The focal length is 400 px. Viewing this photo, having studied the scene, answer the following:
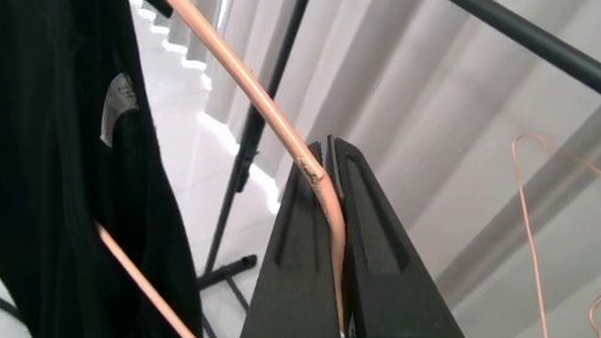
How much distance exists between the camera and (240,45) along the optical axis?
158.6cm

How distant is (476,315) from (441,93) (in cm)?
58.9

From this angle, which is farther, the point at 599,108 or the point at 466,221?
the point at 466,221

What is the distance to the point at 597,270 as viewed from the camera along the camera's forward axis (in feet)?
2.715

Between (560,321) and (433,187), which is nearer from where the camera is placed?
(560,321)

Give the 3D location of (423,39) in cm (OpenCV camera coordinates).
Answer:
(32.6, -34.1, 103.1)

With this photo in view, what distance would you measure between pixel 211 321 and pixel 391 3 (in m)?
1.065

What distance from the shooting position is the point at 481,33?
910 millimetres

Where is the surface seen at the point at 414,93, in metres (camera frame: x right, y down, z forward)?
(0.317, -0.212, 1.097)

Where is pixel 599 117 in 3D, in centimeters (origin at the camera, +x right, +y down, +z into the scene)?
(59.1, -10.2, 77.8)

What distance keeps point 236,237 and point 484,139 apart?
0.897 meters

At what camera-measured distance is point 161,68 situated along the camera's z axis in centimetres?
202.7

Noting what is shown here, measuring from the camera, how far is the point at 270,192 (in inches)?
62.98

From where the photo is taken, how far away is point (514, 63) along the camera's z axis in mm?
875

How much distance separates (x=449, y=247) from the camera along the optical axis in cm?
107.7

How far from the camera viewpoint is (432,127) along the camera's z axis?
41.77 inches

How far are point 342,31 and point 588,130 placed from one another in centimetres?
69.4

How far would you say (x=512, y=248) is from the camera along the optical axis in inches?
37.52

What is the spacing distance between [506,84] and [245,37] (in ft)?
3.287

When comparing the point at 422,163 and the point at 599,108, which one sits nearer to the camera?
the point at 599,108

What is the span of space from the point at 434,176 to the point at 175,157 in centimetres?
104.9
